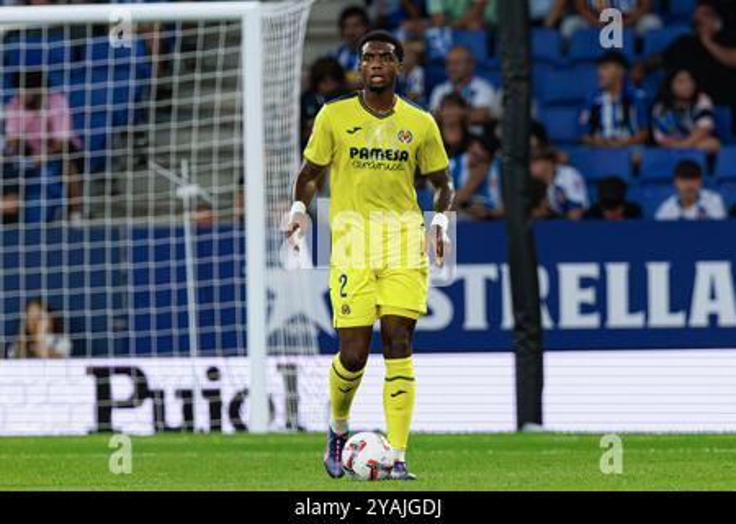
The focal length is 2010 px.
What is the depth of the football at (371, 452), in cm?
959.4
